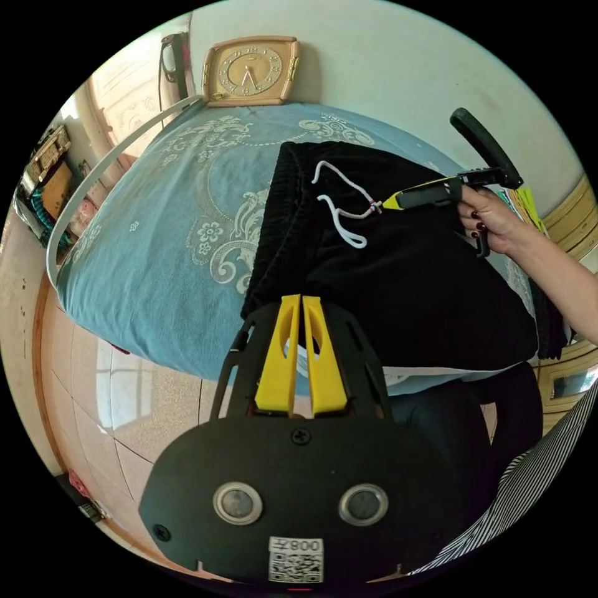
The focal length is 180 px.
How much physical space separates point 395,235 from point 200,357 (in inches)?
19.14

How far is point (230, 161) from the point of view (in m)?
0.400

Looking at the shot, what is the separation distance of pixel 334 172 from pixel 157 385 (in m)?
1.496

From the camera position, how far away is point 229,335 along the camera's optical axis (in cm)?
27.9

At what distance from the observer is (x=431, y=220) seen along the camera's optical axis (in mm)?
392

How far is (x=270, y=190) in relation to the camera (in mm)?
359

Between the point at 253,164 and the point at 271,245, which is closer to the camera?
the point at 271,245

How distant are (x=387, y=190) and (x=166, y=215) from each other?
592 mm

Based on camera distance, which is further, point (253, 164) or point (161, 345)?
point (253, 164)

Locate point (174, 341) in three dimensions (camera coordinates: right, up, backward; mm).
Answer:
(-234, -68, -267)

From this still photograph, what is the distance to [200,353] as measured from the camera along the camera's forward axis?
0.269 meters

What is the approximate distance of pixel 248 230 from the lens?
1.108 feet

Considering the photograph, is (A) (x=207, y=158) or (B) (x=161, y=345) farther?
(A) (x=207, y=158)

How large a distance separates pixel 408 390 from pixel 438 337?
0.130 metres

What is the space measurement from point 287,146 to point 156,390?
151.6 centimetres

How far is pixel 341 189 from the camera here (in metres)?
0.372

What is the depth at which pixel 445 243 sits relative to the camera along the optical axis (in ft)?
1.248

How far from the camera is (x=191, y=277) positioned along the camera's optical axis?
0.969ft

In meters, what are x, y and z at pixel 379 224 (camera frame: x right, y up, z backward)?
(0.182, 0.188, -0.365)

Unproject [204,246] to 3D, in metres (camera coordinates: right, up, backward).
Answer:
(-0.200, 0.118, -0.315)

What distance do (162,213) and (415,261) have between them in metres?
0.633
